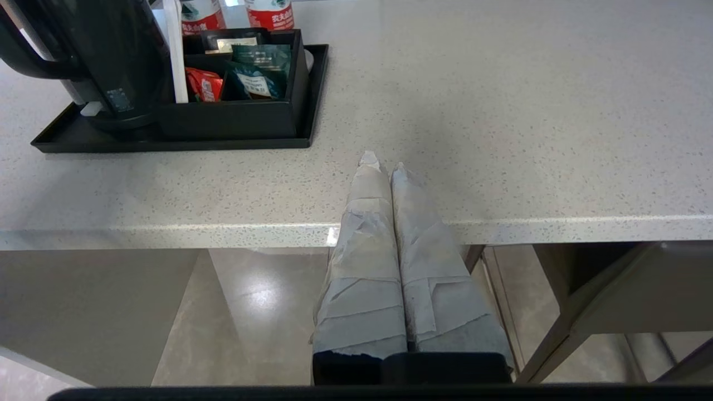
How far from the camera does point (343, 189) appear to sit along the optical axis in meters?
0.38

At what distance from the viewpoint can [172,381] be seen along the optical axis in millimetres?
1095

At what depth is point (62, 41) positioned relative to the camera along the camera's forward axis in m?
0.35

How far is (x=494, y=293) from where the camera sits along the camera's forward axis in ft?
3.87

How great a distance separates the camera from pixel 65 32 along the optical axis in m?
0.34

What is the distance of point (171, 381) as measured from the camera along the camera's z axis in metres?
1.09
